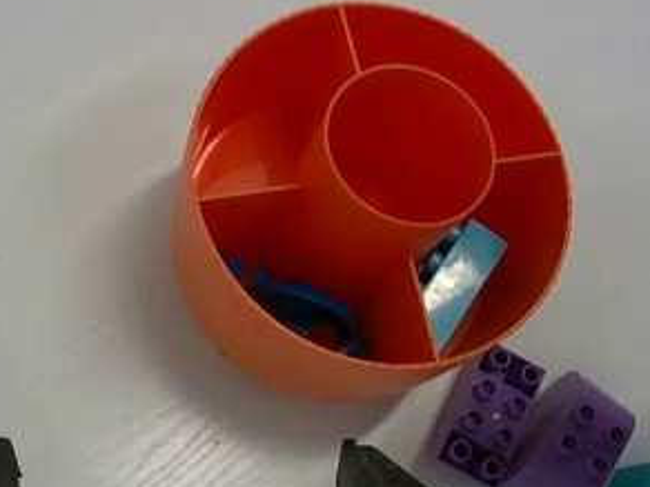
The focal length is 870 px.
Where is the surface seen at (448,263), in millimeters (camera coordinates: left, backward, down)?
(-49, -367, 9)

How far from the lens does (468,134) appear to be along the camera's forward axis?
33.3cm

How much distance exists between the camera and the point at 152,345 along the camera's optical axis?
379mm

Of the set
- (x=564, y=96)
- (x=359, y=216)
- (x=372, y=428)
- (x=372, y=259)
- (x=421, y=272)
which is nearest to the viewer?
(x=359, y=216)

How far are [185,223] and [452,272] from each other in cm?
11.2

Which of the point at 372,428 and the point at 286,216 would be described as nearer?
the point at 286,216

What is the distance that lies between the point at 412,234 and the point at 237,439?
0.130 m

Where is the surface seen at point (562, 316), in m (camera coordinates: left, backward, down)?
(-0.115, -0.443, 0.037)

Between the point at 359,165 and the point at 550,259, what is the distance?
89 millimetres

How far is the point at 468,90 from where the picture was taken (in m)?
0.380

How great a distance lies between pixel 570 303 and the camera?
447mm

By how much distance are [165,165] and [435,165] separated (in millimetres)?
130

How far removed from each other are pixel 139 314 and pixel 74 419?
5.5 cm

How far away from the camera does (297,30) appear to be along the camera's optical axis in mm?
355

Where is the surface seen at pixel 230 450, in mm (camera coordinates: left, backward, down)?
(41, -371, 90)

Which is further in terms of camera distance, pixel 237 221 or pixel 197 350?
pixel 197 350

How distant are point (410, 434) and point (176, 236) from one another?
140 millimetres

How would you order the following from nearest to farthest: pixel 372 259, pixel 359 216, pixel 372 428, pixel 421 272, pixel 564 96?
pixel 359 216
pixel 372 259
pixel 421 272
pixel 372 428
pixel 564 96

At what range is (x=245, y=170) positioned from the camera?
0.407m

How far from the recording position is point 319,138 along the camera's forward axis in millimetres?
308

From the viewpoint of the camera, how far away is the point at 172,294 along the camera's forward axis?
39.0 cm

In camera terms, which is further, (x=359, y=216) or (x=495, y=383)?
(x=495, y=383)

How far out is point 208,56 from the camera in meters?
0.440
